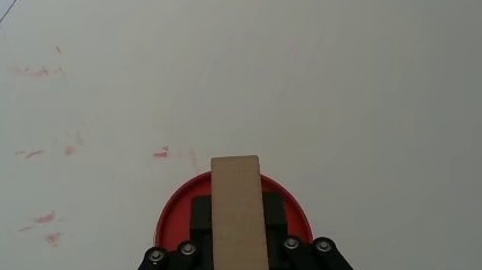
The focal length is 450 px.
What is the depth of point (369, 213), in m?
0.214
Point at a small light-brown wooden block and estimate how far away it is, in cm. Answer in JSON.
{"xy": [239, 231], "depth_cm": 14.4}
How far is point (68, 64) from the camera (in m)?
0.255
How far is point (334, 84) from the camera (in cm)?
26.4
